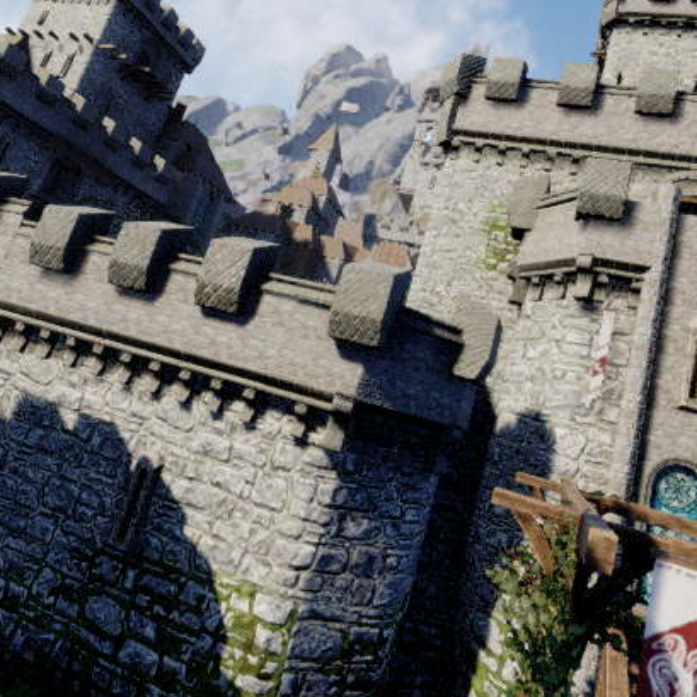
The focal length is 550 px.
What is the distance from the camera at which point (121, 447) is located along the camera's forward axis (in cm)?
1594

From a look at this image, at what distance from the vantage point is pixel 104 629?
15.1 metres

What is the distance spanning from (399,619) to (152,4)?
180 ft

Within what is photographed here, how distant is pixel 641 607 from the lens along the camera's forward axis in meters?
14.4

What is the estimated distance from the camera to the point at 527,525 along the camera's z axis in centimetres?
696

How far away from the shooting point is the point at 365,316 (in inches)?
512

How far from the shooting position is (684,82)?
29416mm

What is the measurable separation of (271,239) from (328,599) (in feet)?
175

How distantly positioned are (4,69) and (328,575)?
123 ft

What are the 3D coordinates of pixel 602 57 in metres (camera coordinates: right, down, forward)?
(17.57, -20.11, 33.83)

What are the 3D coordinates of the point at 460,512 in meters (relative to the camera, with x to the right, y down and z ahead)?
(3.84, 5.33, 18.53)

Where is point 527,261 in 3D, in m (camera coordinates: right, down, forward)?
(6.32, -3.06, 18.29)

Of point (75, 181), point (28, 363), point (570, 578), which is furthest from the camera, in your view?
point (75, 181)

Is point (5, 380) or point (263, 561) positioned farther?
point (5, 380)

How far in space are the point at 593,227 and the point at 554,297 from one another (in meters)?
2.54

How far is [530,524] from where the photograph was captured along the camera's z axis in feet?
22.8

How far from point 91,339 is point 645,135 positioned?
20457mm

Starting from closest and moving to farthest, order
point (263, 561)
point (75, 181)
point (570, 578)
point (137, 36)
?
point (570, 578) < point (263, 561) < point (75, 181) < point (137, 36)

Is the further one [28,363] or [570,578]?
[28,363]

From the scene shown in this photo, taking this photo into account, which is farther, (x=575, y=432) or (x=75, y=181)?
(x=75, y=181)

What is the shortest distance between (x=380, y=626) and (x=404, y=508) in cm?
284

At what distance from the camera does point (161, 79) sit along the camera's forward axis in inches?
1969

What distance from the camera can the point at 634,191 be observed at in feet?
63.4
